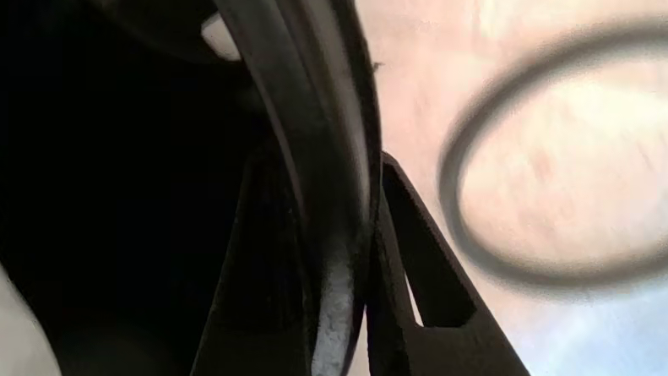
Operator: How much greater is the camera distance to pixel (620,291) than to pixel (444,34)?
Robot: Roughly 16.9 centimeters
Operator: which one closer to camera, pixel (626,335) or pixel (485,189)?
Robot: Pixel (485,189)
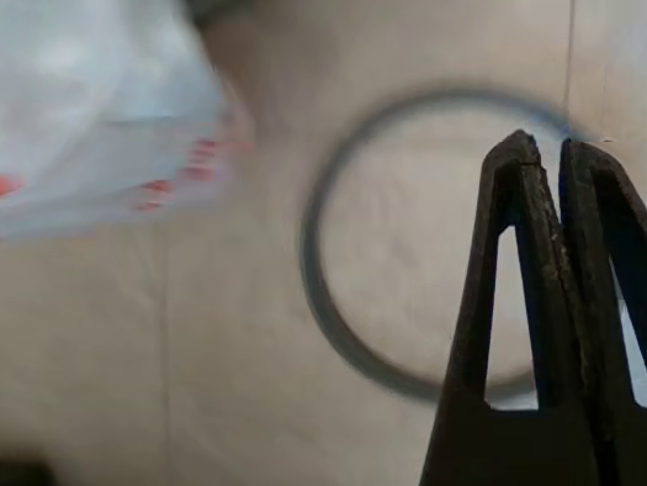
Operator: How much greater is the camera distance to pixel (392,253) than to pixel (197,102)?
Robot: Roughly 28.0 centimeters
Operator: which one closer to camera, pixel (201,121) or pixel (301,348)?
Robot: Pixel (201,121)
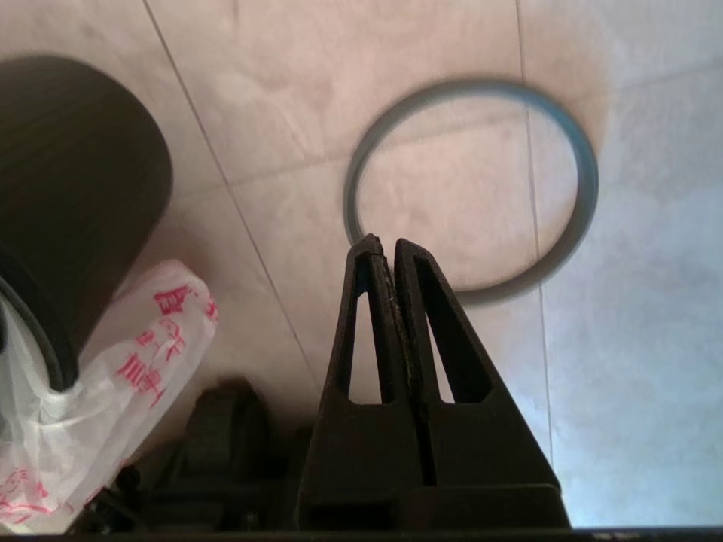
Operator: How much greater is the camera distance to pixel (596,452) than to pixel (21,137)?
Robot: Roughly 44.4 centimeters
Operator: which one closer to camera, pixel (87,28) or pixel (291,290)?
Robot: Pixel (87,28)
